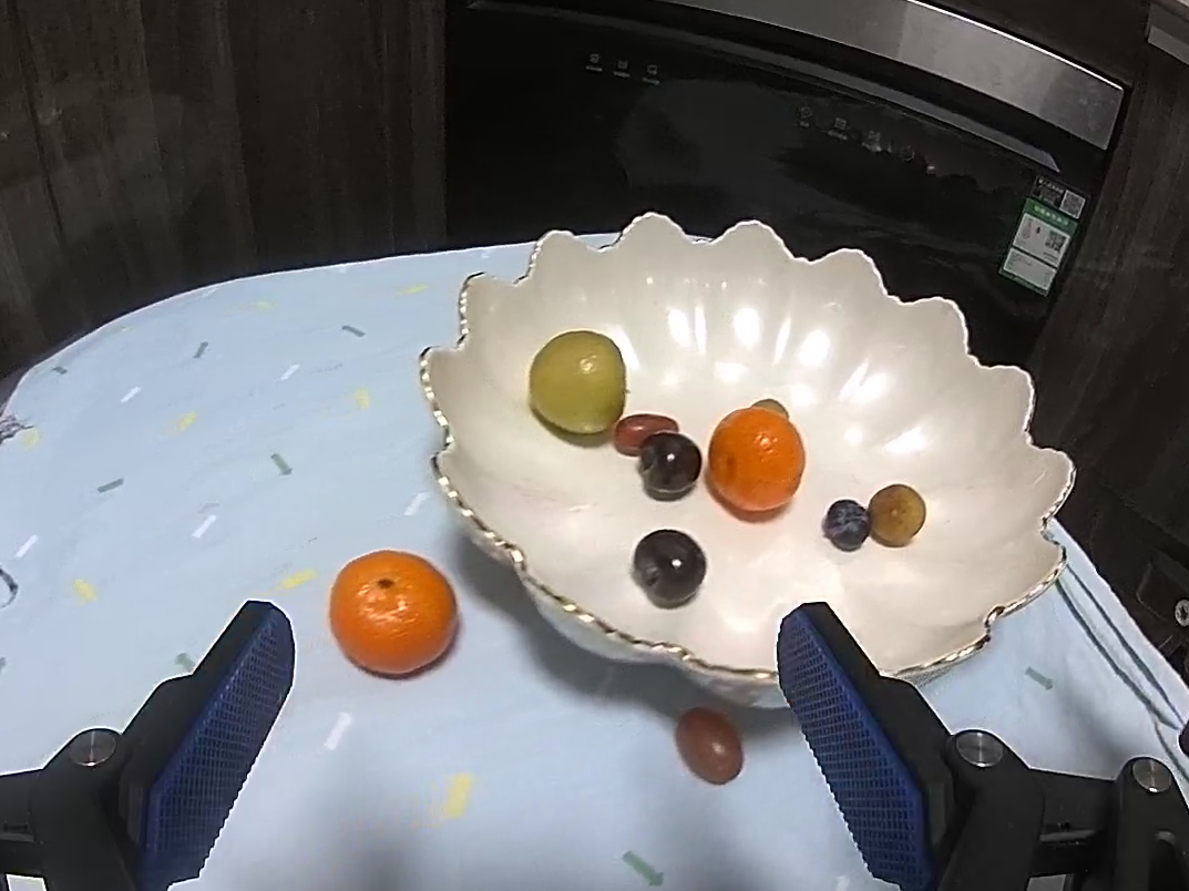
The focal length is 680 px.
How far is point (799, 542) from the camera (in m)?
0.279
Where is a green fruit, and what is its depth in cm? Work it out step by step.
Pixel: (576, 374)
Opposite edges: (577, 330), (577, 433)
Span in the image = 433 − 330 = 103 px
Real span ≈ 4.7 cm
Depth = focal length × real span ÷ span in the image = 680 × 4.7 ÷ 103 = 31.0 cm
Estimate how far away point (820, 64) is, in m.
0.421
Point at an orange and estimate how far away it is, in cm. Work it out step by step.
Pixel: (391, 603)
Opposite edges: (329, 612), (457, 612)
Span in the image = 457 − 329 = 128 px
Real span ≈ 4.5 cm
Depth = focal length × real span ÷ span in the image = 680 × 4.5 ÷ 128 = 23.9 cm
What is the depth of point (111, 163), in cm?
42.3
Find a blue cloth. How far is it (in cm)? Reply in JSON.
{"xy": [472, 883], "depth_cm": 17.9}
